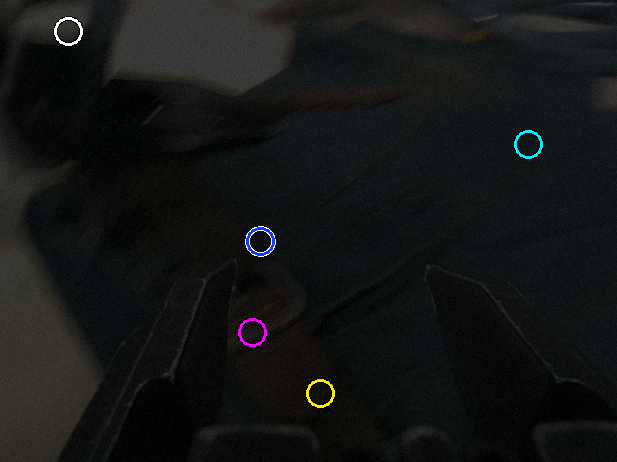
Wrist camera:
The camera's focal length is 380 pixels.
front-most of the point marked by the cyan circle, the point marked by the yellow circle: the point marked by the yellow circle
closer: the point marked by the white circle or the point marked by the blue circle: the point marked by the white circle
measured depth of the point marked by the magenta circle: 15.2 cm
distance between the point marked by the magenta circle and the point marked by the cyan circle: 22.5 cm
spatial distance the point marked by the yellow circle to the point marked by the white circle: 16.2 cm
